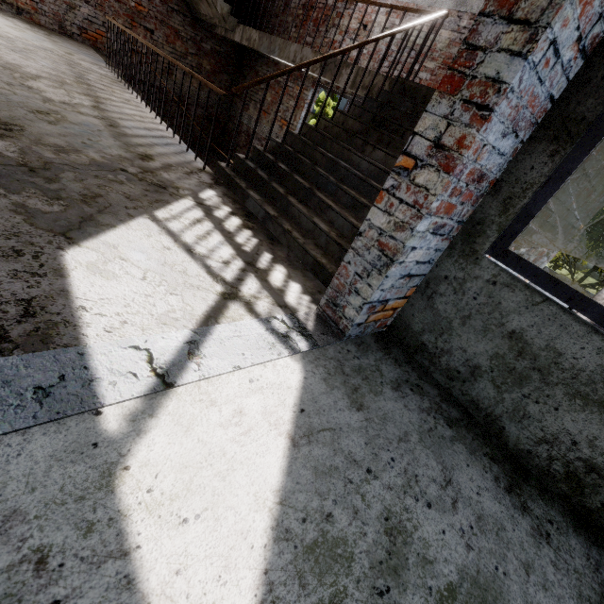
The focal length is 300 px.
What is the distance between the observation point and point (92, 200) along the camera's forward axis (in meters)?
2.07

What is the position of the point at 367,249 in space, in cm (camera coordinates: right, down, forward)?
(38, -30, 175)

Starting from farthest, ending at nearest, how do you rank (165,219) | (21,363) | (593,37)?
(165,219) → (593,37) → (21,363)

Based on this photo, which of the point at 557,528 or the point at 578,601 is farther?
the point at 557,528

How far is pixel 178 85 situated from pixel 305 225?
934 cm

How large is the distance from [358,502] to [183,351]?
3.14ft

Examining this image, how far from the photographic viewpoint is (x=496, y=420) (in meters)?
1.80

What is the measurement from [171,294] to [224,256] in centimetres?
63

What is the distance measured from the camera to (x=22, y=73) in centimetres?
365

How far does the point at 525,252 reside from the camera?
3.32 meters

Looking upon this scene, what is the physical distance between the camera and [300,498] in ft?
3.58

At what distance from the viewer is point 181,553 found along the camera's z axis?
85 centimetres

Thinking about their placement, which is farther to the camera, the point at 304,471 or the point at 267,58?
the point at 267,58

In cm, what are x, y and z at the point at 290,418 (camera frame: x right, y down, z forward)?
(-5, 52, 134)

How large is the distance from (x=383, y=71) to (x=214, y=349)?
23.3 feet

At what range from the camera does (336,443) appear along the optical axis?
1.33m

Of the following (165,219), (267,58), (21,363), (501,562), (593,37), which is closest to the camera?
(21,363)

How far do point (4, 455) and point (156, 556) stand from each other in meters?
0.52

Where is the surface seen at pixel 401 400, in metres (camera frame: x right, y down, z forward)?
(0.57, 0.57, 1.73)

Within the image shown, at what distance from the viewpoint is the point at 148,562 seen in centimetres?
81

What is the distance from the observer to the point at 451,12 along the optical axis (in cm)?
515

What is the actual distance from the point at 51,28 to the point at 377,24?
293 inches
